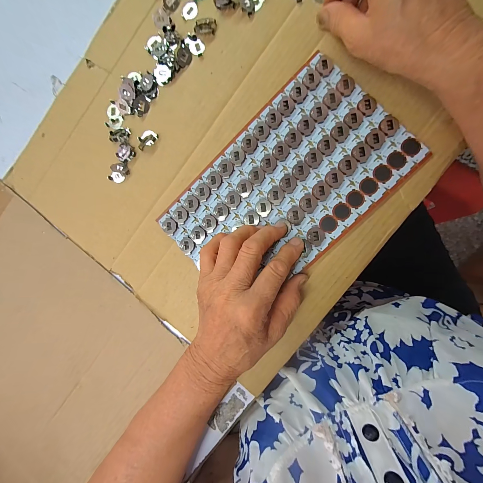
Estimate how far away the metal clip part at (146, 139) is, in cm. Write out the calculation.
Opposite edges: (138, 148), (156, 133)
Actual size ≈ 2.7 cm
Size in the image = √((156 − 138)² + (148 − 133)²) = 23 px
Focal length ≈ 230 px
Distance from the camera = focal length × actual size / size in the image = 230 × 2.7 / 23 = 27.0 cm
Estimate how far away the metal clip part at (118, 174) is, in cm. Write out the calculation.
Opposite edges: (108, 174), (129, 174)
Actual size ≈ 2.4 cm
Size in the image = 129 − 108 = 21 px
Distance from the camera = focal length × actual size / size in the image = 230 × 2.4 / 21 = 26.3 cm
